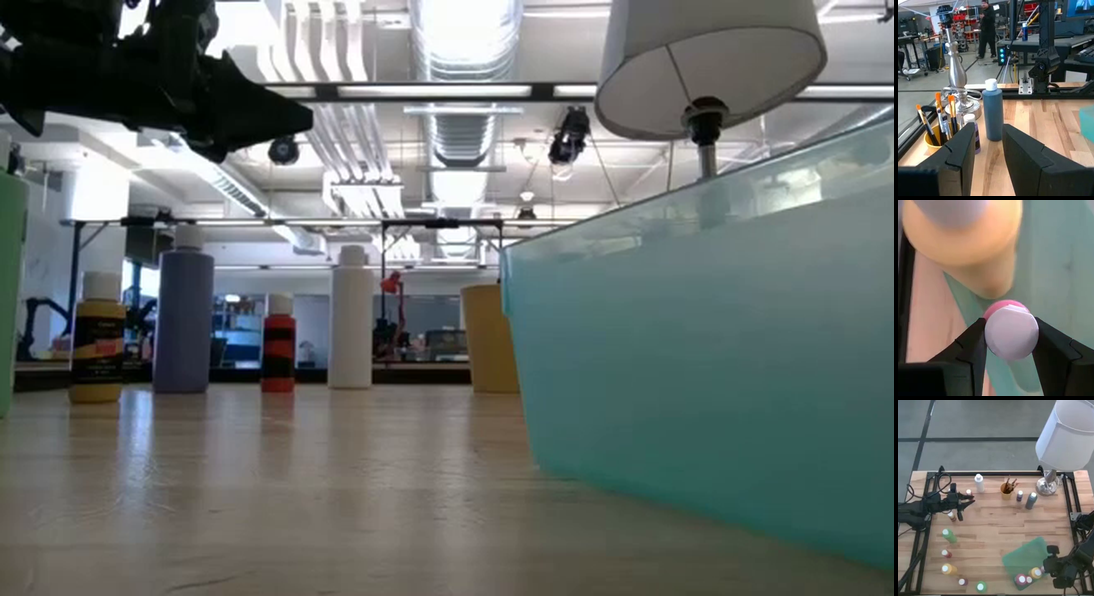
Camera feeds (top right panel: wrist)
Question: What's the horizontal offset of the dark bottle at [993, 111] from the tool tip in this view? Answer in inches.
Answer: 1.6 in to the right

